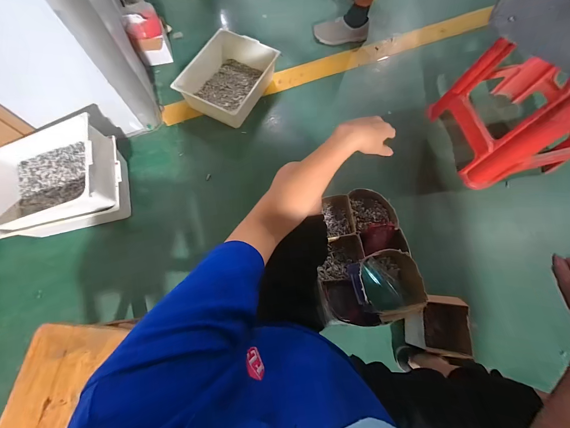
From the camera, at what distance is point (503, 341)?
827mm

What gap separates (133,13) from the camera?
3.250ft

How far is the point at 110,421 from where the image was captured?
153mm

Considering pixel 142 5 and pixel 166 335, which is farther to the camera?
pixel 142 5

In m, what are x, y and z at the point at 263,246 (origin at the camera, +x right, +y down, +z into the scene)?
(-0.032, 0.048, 0.375)

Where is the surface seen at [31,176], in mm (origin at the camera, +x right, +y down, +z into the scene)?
(-829, -122, 825)

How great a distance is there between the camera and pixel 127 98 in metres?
0.835

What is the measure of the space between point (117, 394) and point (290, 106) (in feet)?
3.760

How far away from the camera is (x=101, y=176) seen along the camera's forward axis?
2.424 feet

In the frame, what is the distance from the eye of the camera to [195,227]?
0.909 meters

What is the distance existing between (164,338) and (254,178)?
31.71 inches

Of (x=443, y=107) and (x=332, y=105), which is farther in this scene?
(x=332, y=105)

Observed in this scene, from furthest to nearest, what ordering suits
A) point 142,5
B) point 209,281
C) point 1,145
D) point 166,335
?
point 142,5, point 1,145, point 209,281, point 166,335

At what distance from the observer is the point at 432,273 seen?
100.1cm

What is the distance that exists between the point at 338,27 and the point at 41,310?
5.244ft

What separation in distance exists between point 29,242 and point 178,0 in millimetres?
1297

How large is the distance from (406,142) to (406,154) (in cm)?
5.2

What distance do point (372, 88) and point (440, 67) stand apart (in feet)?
1.035

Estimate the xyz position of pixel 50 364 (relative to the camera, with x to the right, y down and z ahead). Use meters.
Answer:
(-0.417, 0.268, 0.448)

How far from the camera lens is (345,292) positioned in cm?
68.8

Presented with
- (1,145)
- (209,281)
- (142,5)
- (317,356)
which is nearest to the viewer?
(209,281)

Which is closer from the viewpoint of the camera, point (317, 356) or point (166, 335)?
point (166, 335)

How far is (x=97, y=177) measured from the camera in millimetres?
723
